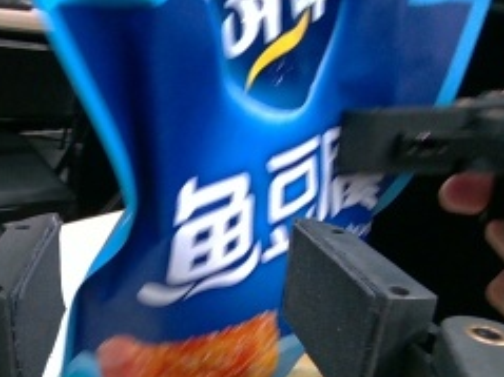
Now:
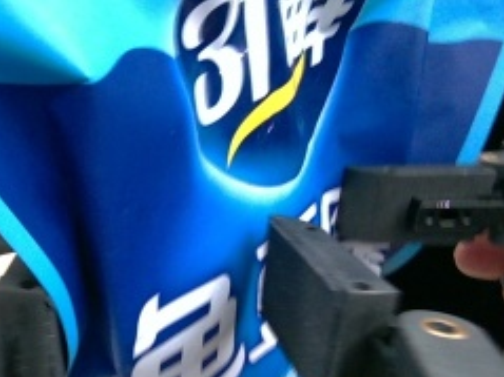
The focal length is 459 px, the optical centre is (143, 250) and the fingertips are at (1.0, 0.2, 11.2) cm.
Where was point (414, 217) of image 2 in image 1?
[399, 147]
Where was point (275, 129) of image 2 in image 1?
[284, 67]
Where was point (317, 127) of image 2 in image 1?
[319, 72]
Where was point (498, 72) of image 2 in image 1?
[468, 31]
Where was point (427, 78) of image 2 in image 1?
[408, 35]
